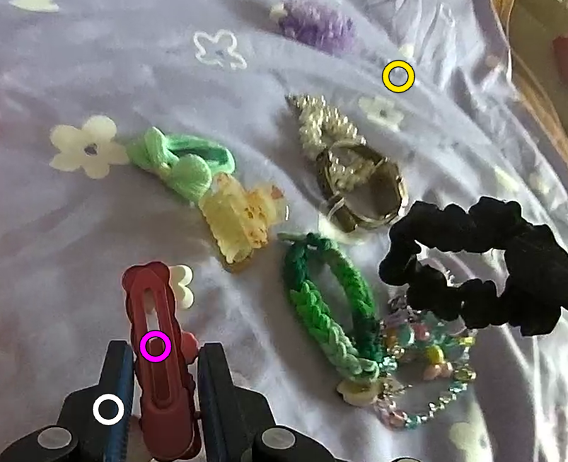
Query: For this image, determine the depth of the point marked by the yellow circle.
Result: 0.447 m
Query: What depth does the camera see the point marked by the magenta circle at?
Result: 0.118 m
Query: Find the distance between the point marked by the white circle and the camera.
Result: 0.082 m
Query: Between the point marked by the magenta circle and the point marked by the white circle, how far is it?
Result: 0.037 m
